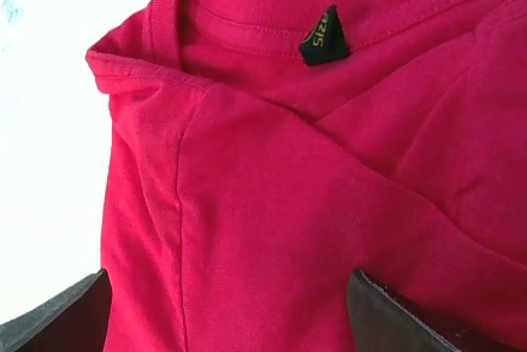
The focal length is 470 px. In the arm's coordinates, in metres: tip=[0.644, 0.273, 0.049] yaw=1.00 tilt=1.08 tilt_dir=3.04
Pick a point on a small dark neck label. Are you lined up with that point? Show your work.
Small dark neck label: at (324, 46)
Where the gripper would land if lowered straight down: (261, 281)
Error right in the image ≈ 0.023 m
Error up in the image ≈ 0.077 m
Image right, in the arm's axes = (cos(yaw), sin(yaw)) = (cos(1.00), sin(1.00)) = (0.540, 0.841)
Image up, in the arm's axes = (-sin(yaw), cos(yaw)) = (-0.841, 0.540)
Move = error right · image right + error up · image up = 0.023 · (0.540, 0.841) + 0.077 · (-0.841, 0.540) = (-0.052, 0.061) m
New position = tip + move = (0.644, 0.273) + (-0.052, 0.061) = (0.592, 0.334) m
Distance to move = √((-0.052)² + 0.061²) = 0.080 m
Lined up (within 0.02 m)? 0.080 ≥ 0.02, so no
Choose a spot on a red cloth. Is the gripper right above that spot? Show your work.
Red cloth: at (444, 160)
Where the gripper would land if lowered straight down: (261, 281)
Error right in the image ≈ 0.059 m
Error up in the image ≈ 0.036 m
Image right, in the arm's axes = (cos(yaw), sin(yaw)) = (cos(1.00), sin(1.00)) = (0.540, 0.841)
Image up, in the arm's axes = (-sin(yaw), cos(yaw)) = (-0.841, 0.540)
Move = error right · image right + error up · image up = 0.059 · (0.540, 0.841) + 0.036 · (-0.841, 0.540) = (0.002, 0.069) m
New position = tip + move = (0.644, 0.273) + (0.002, 0.069) = (0.646, 0.342) m
Distance to move = √(0.002² + 0.069²) = 0.069 m
Lined up (within 0.02 m)? 0.069 ≥ 0.02, so no
